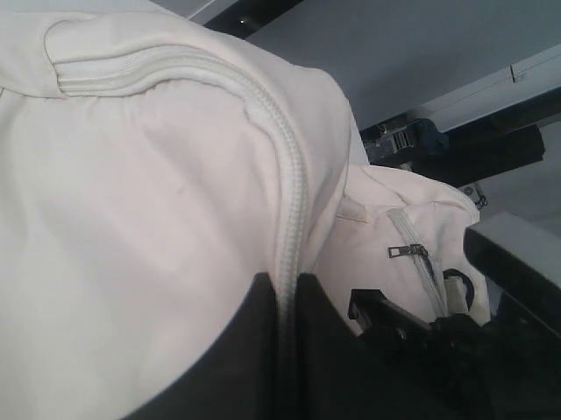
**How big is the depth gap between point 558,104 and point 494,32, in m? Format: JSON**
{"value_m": 1.25}

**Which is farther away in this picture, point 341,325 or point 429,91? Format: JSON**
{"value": "point 429,91"}

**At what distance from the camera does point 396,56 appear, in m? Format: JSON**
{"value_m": 2.08}

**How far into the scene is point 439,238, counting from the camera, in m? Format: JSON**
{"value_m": 0.44}

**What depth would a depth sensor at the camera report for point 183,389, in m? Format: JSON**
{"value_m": 0.07}

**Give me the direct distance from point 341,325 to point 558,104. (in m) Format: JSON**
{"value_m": 3.97}

